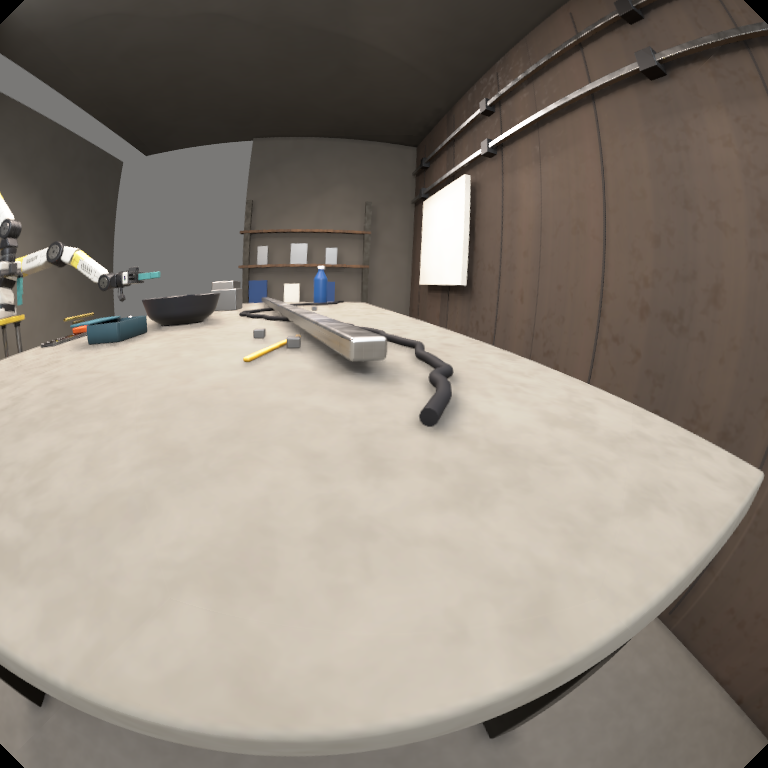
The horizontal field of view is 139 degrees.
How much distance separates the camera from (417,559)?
117mm

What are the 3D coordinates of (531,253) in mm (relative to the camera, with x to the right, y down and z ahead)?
(723, -640, 1349)

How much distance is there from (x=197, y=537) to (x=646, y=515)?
0.775 feet

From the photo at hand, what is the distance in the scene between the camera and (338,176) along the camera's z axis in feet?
8.966

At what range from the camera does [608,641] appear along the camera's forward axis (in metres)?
0.068

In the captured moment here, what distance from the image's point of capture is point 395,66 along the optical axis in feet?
4.545

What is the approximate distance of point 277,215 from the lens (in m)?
2.731

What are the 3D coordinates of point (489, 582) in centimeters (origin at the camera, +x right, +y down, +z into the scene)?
(4.2, 7.8, 10.3)

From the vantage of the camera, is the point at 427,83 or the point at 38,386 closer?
the point at 38,386

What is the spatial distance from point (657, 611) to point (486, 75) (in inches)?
102.14

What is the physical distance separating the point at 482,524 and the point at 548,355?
4.495 ft

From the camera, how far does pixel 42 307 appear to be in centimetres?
143.4

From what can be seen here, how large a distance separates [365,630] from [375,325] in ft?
2.795

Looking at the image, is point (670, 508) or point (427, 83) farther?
point (427, 83)

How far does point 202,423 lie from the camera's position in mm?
226

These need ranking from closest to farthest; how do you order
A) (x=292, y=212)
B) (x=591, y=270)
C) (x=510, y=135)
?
1. (x=591, y=270)
2. (x=510, y=135)
3. (x=292, y=212)

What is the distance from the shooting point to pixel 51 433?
0.165 m

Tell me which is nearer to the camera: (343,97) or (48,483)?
(48,483)

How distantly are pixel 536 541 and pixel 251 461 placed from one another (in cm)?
16.6

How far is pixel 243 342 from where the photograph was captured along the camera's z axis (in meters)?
0.576

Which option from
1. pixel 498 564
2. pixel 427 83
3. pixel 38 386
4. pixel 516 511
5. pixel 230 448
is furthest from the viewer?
pixel 427 83

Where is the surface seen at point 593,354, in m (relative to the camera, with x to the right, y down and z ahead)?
(0.802, -0.113, 1.028)

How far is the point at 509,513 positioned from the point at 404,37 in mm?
2323
